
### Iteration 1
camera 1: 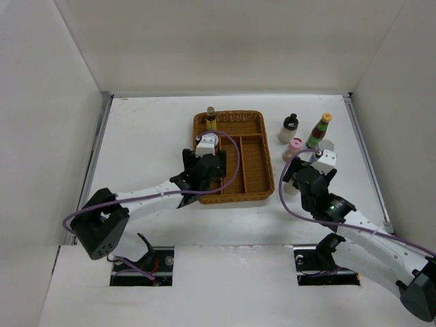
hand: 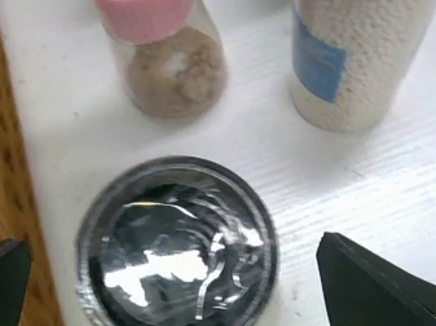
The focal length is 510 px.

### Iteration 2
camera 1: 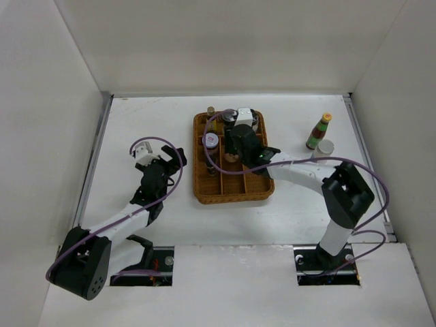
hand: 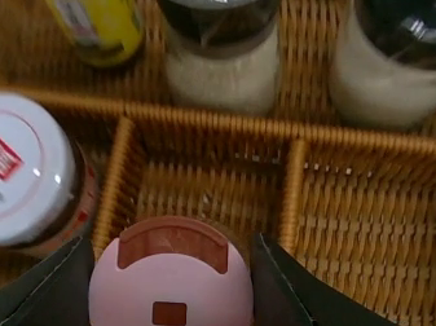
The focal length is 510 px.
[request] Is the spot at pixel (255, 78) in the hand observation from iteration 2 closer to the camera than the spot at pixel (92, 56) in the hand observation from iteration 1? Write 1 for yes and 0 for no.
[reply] 1
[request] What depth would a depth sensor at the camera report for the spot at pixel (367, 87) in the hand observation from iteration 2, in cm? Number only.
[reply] 24.2
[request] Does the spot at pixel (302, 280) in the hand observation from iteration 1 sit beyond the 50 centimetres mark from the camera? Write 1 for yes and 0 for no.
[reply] 0
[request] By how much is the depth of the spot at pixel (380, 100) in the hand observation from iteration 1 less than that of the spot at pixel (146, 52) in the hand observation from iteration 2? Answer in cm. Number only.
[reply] 5.4
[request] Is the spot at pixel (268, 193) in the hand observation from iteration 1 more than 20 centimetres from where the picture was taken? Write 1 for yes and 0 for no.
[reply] 1
